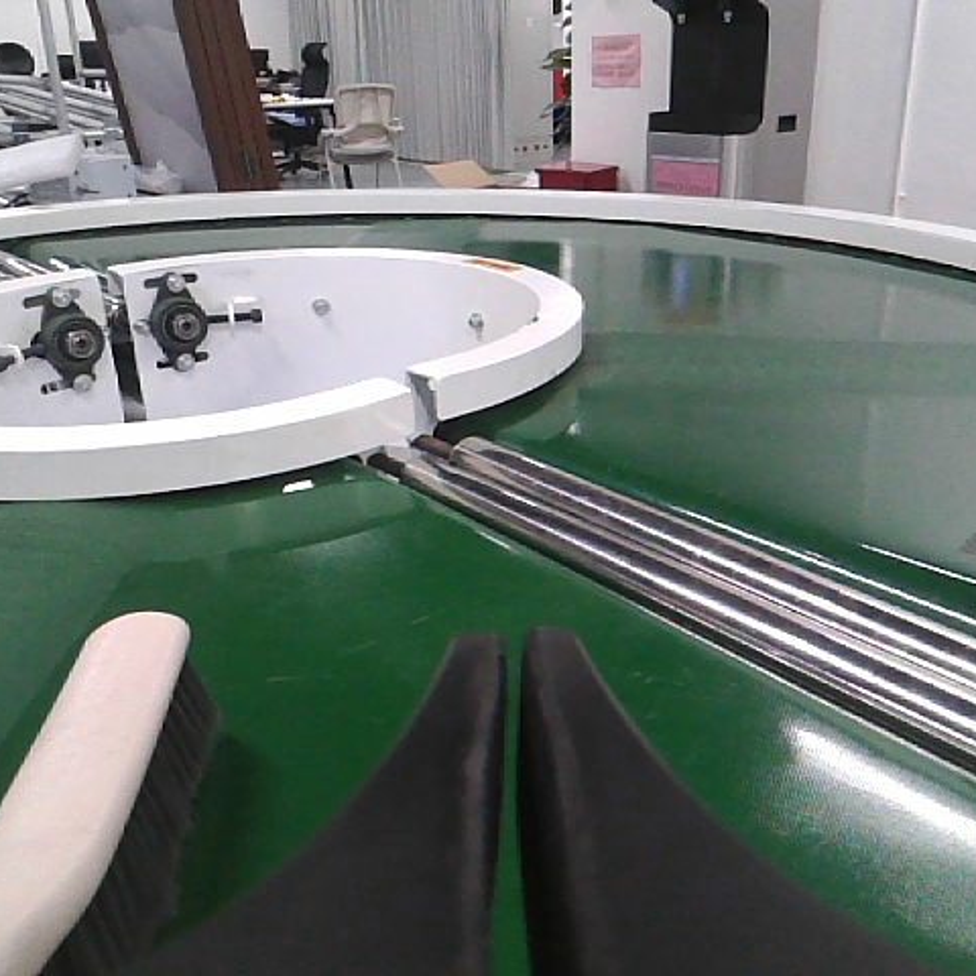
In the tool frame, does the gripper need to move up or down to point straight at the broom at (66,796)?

It's down.

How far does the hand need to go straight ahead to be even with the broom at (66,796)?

0.13 metres in the pointing direction.

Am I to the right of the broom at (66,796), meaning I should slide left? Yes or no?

yes

